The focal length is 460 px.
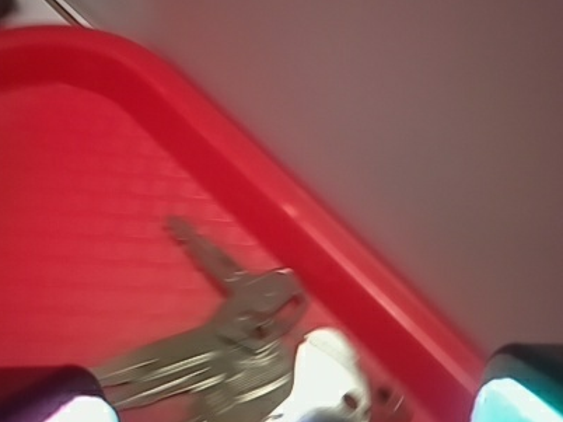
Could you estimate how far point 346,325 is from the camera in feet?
0.50

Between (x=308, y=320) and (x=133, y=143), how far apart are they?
92mm

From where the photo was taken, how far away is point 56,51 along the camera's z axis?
17.7 centimetres

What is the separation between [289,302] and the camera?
0.506 feet

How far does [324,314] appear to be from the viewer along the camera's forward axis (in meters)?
0.15

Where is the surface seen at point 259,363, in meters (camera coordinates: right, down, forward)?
(-0.007, 0.048, 0.143)

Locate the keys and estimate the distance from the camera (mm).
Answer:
[245, 362], 143 mm

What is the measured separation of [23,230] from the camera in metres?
0.15

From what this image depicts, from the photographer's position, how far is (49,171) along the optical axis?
16.2 centimetres

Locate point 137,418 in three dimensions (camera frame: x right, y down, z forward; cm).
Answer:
(-4.2, 6.0, 13.0)

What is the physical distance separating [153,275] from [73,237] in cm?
3.0

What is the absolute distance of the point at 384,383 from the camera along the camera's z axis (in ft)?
0.48

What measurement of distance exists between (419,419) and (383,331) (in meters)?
0.03

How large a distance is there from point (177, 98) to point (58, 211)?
0.193 feet

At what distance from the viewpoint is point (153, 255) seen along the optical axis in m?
0.15
